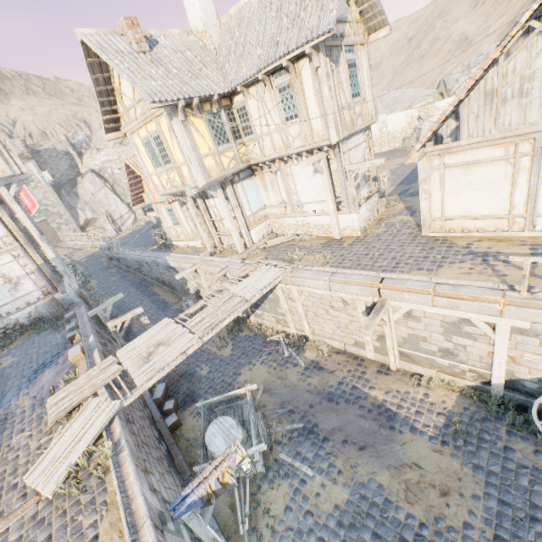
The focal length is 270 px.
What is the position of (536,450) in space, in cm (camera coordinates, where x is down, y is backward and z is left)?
(427, -646, -633)

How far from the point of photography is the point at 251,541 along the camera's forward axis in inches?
260

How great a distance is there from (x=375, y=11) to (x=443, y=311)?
11.4m

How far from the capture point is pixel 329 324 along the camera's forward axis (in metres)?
10.8

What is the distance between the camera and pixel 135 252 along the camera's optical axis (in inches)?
843

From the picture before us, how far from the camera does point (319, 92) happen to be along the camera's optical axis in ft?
30.7

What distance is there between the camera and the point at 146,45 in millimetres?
10320

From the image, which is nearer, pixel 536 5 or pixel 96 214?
pixel 536 5

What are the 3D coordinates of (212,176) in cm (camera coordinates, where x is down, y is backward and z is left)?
(-400, -1149, 250)

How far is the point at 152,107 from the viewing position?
914cm

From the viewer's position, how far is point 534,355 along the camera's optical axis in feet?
21.5

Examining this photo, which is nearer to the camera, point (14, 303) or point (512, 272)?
point (512, 272)

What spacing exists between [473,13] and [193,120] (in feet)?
338

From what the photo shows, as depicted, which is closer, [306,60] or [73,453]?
[73,453]

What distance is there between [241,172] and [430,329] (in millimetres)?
10506

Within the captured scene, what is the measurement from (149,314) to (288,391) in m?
12.3

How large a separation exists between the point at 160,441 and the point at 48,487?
3.48 meters

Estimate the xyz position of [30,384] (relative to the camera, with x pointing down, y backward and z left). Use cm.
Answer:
(403, -959, 852)

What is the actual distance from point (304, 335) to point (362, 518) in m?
6.47

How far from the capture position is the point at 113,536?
462cm

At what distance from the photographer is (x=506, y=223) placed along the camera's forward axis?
844 centimetres

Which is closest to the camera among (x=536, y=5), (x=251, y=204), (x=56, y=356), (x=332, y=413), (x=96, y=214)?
(x=536, y=5)

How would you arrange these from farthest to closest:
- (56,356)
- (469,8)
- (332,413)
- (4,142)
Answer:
(469,8)
(4,142)
(56,356)
(332,413)
